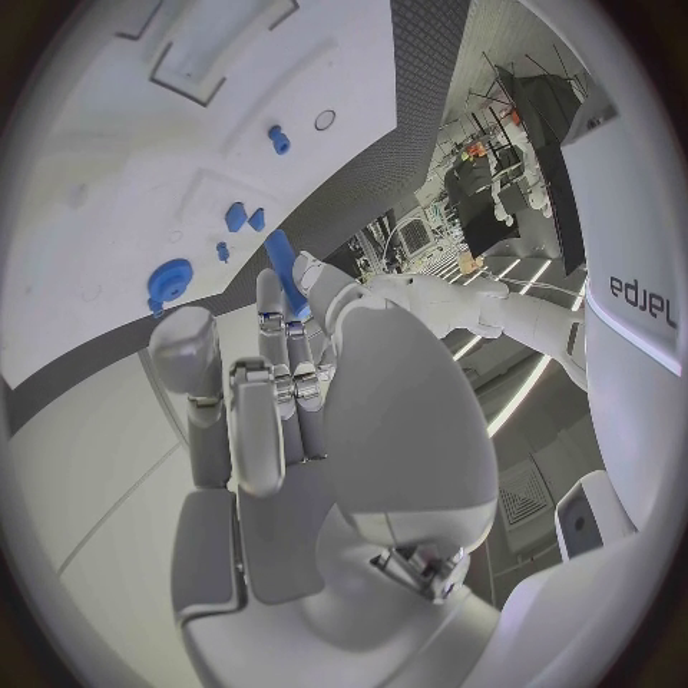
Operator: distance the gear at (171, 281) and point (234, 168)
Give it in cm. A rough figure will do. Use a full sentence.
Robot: Measured in 3D, the distance from the gear at (171, 281) to point (234, 168) is 14 cm.
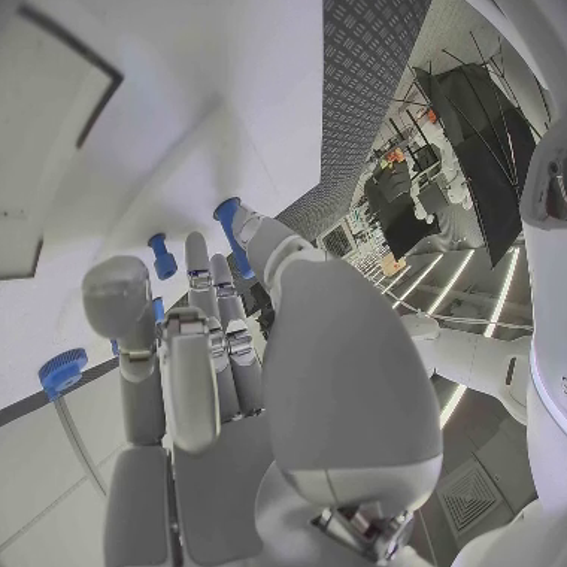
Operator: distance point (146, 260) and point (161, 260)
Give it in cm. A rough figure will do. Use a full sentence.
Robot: Measured in 3D, the distance from point (146, 260) to point (161, 260) is 3 cm.
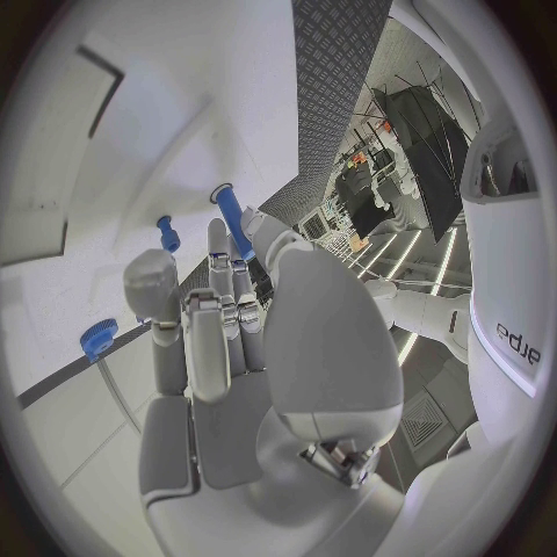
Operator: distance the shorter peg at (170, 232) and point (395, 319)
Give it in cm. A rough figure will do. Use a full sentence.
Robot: Measured in 3D, the distance from the shorter peg at (170, 232) to point (395, 319) is 50 cm.
